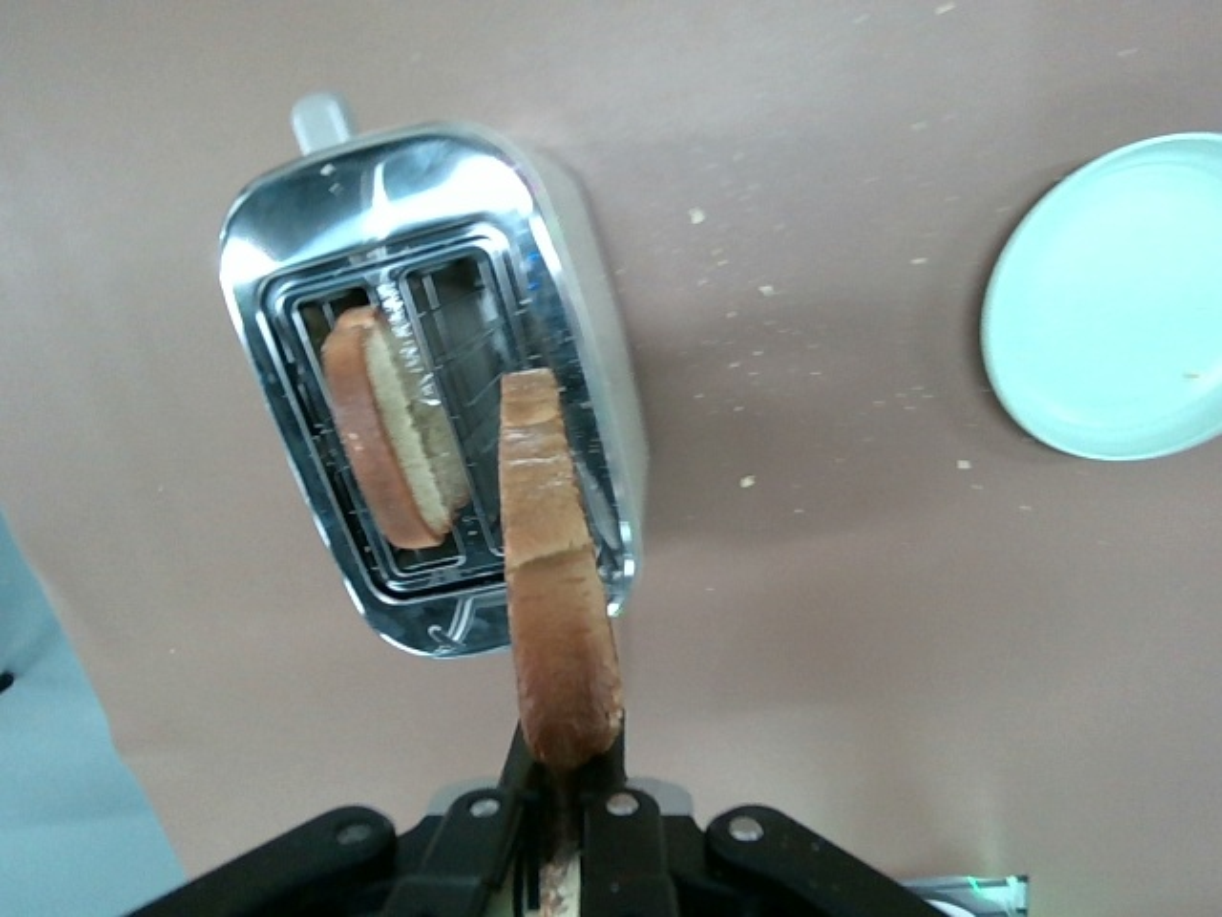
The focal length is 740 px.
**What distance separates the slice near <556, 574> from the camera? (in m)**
0.145 meters from the camera.

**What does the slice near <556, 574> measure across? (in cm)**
Looks like 1.8 centimeters.

